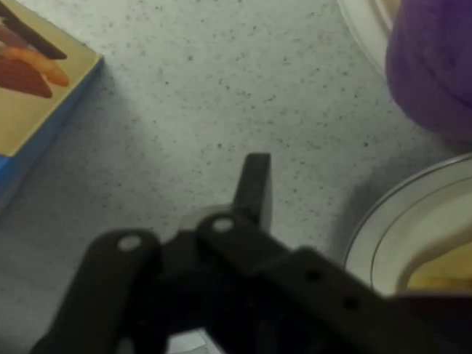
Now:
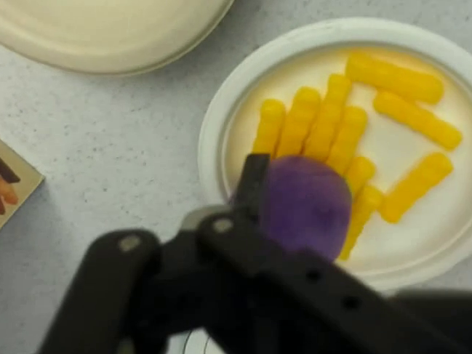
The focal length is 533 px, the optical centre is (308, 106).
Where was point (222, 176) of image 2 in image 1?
out of view
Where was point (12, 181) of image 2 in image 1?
[55, 57]
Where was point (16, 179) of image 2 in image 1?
[60, 55]
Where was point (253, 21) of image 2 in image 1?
out of view
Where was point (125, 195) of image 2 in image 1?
[220, 62]
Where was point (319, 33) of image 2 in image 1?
out of view
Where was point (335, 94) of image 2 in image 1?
out of view
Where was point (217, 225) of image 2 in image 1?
on the gripper
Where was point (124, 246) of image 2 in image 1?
on the gripper
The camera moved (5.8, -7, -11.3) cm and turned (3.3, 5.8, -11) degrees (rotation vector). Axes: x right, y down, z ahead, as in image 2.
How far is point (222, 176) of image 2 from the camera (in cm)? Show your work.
Match in image 1: out of view, so can't triangulate
Depth ≈ 30.3 cm
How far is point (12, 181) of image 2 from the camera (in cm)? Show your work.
Match in image 1: (55, 57)
Lens distortion: small
Corrected for the turn = (55, 57) rotated by (-3.3, -5.8, 11) degrees = (0, 31)
Disparity in y = 31 − 181 = -150 px
Pixels from centre = 31 − 106 = -75 px
Depth = (focal length × move down − pixels from centre × move ahead) ÷ disparity = (533 × (-7) − (-75) × (-11.3)) ÷ (-150) = (-3731 − 847.5) ÷ (-150) = -4578.5 ÷ (-150) = 30.5 cm
